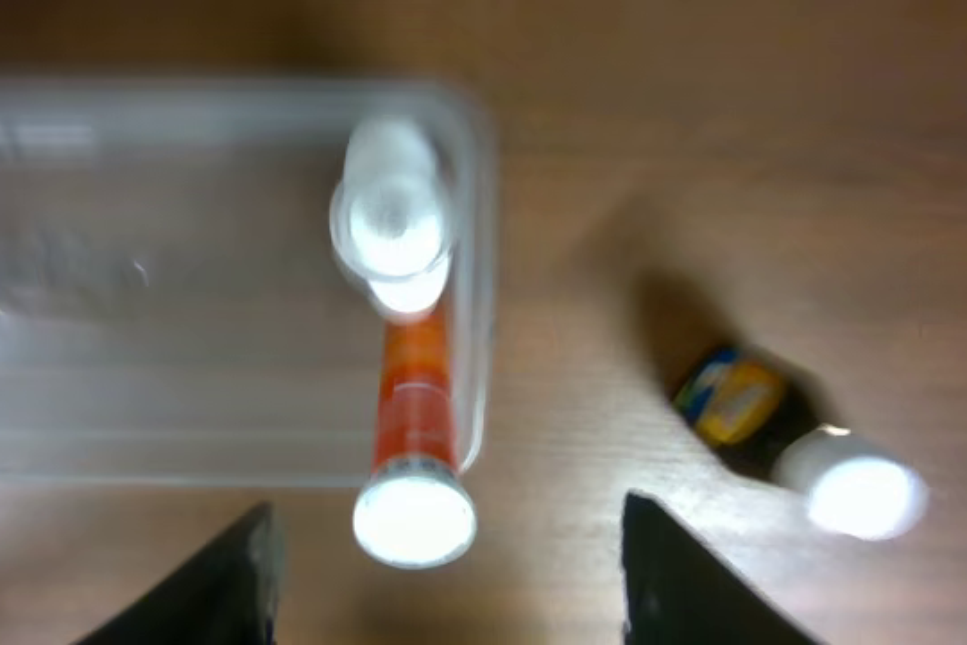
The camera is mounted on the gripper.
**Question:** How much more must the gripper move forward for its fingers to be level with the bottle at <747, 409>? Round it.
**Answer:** 5 inches in the pointing direction.

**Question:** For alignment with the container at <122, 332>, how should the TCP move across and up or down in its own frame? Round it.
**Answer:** It's 6 inches to the left and 2 inches down.

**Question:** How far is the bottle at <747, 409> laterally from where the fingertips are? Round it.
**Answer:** Best guess: 5 inches to the right.

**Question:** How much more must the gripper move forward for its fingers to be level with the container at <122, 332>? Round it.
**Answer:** Something like 8 inches.

